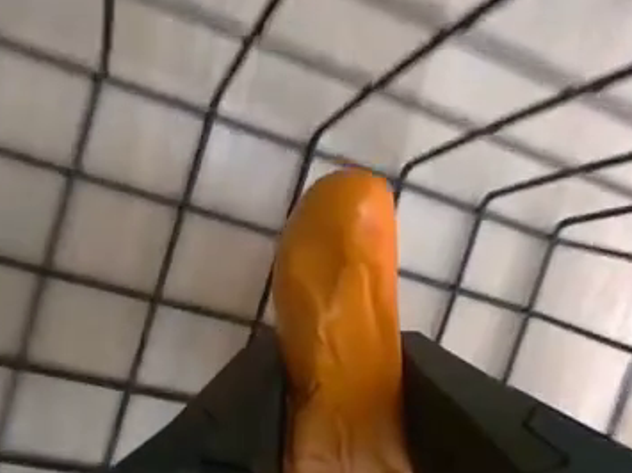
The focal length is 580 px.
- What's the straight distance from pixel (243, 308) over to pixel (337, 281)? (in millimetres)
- Looks like 84 mm.
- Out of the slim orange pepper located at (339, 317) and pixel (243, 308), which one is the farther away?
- Pixel (243, 308) is farther.
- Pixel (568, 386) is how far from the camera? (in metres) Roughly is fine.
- It's 0.20 m away.
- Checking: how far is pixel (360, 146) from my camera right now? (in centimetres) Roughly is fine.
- Its depth is about 17 cm.
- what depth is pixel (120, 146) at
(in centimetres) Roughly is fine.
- It's roughly 15 cm from the lens.
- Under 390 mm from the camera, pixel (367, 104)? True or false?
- True.
